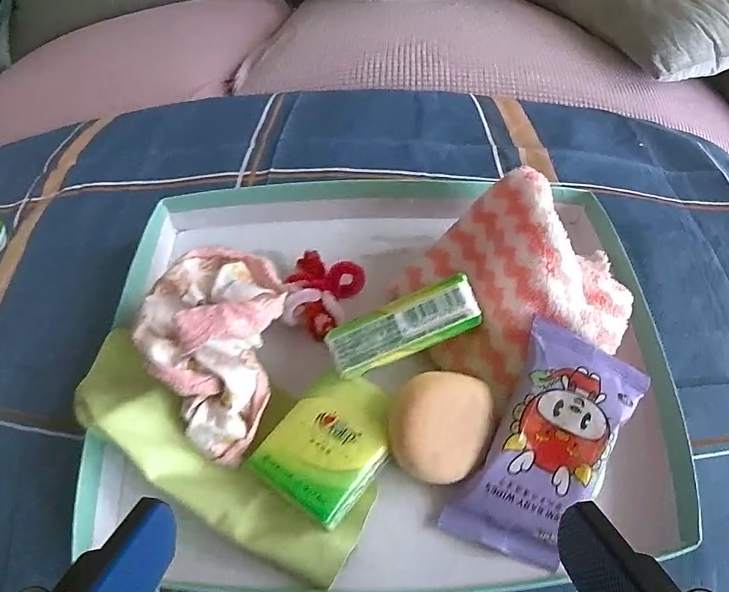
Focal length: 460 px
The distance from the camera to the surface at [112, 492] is 19.1 cm.
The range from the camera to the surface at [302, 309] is 23.4 cm.
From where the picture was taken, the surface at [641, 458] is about 19.4 cm away.
